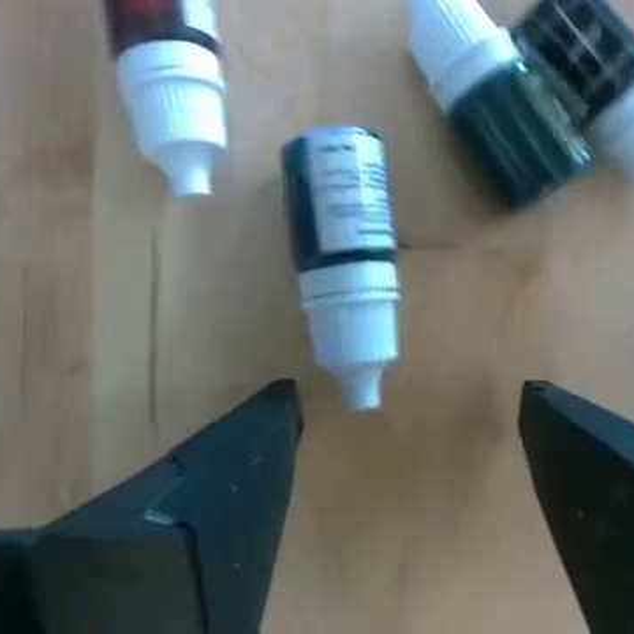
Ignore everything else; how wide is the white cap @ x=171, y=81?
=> roughly 0.6 in
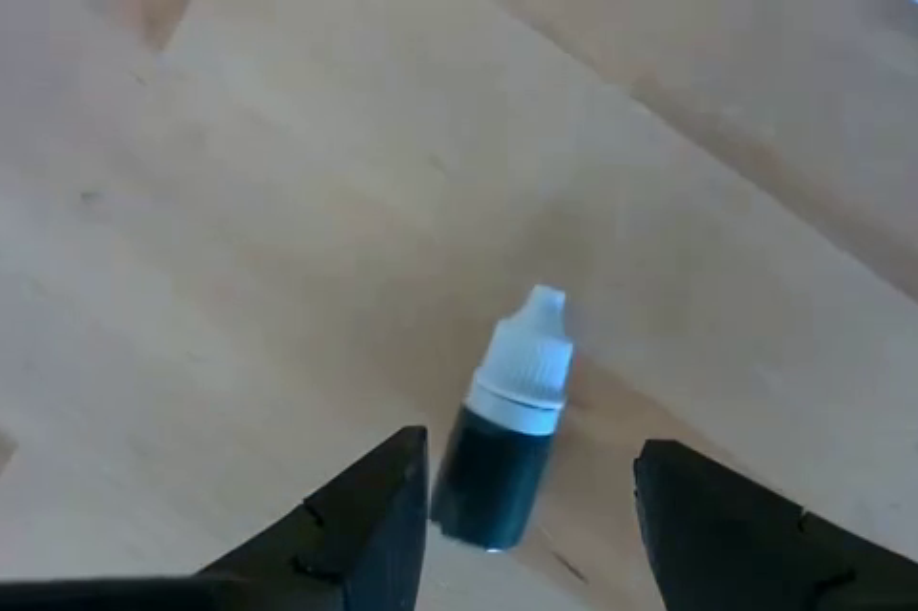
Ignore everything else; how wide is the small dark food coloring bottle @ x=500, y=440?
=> roughly 0.7 in
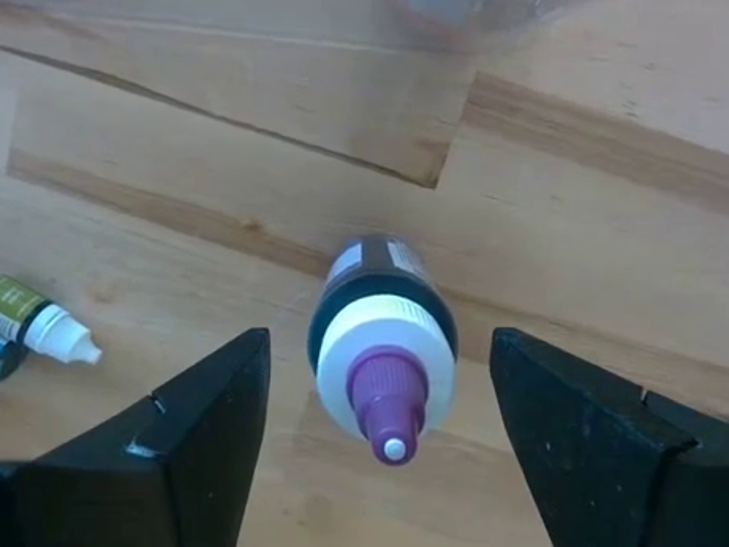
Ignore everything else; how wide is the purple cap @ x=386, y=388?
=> roughly 0.5 in
